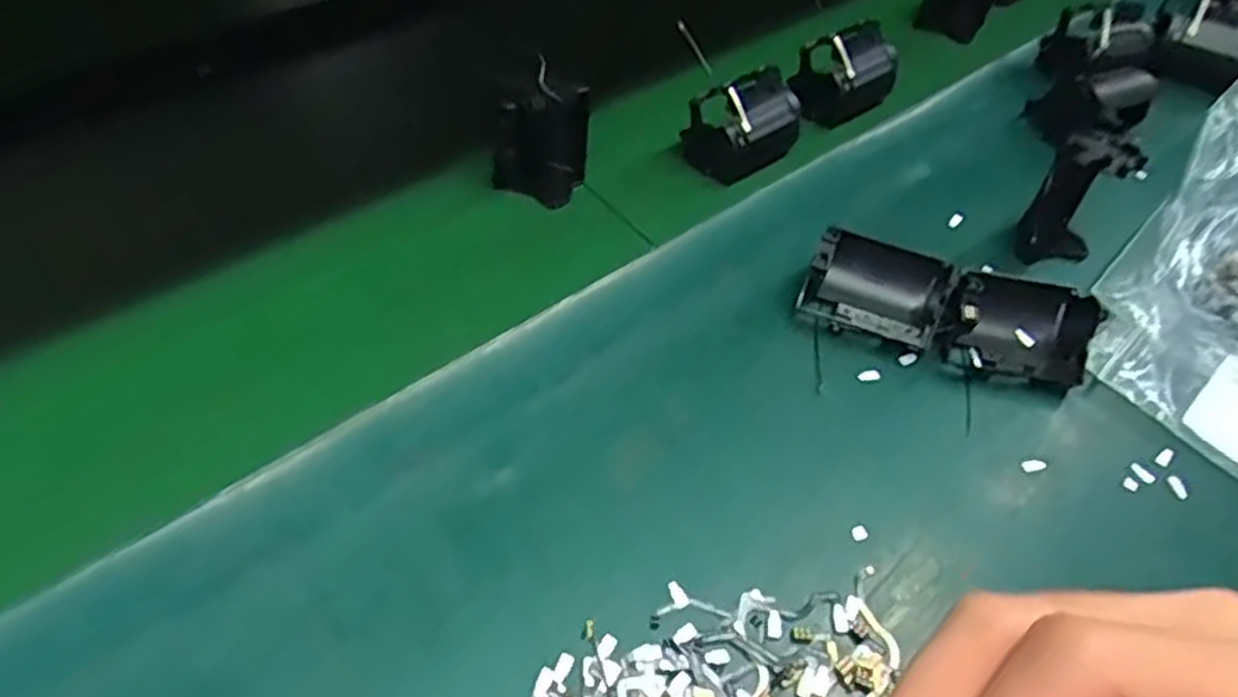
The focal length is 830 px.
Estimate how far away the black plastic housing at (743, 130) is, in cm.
51.6
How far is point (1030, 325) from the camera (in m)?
0.414
